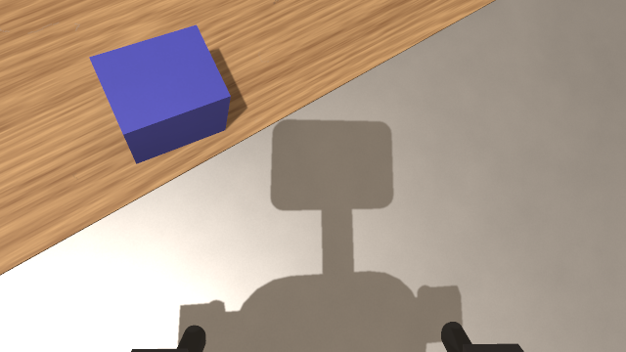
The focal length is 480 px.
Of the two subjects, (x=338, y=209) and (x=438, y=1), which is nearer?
(x=338, y=209)

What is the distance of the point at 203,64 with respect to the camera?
0.193 m

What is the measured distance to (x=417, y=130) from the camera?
257mm

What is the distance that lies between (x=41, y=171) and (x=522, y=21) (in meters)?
0.276

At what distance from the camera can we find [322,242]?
9.03 inches

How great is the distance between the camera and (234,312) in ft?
0.697

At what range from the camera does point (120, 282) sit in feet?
0.673

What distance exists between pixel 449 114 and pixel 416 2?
2.73 inches

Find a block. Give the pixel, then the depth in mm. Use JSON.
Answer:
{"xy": [163, 92], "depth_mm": 187}

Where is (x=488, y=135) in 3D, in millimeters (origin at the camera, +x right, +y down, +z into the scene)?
(98, -23, 266)

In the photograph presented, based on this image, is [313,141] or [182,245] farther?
[313,141]

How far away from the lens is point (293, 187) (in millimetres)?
233

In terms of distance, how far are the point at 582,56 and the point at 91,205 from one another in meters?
0.291

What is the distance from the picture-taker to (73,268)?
20.2 cm

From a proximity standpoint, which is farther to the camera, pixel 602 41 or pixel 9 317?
pixel 602 41

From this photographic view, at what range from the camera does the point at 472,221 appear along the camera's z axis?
0.251m

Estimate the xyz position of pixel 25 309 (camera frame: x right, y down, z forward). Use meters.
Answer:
(-0.117, 0.054, 0.194)
